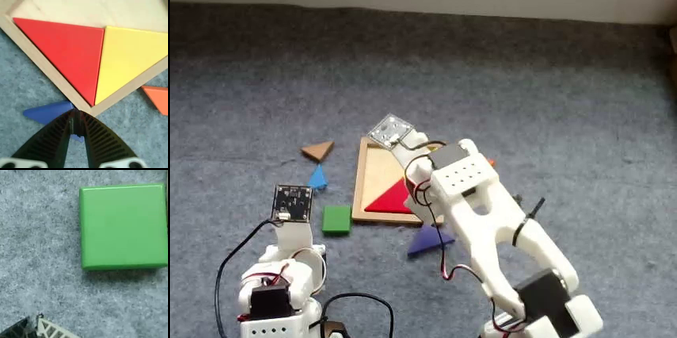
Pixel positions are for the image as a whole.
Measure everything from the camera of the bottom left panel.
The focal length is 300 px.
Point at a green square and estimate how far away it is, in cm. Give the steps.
Location: (123, 227)
Opposite edges: (80, 229), (167, 225)
Apparent size = √((167 - 80)² + (229 - 225)²) = 87 px
Physical size ≈ 3.5 cm
Distance = focal length · physical size / apparent size = 300 · 3.5 / 87 = 12.1 cm
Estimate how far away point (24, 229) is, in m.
0.137
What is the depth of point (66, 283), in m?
0.134
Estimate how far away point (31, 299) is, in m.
0.135
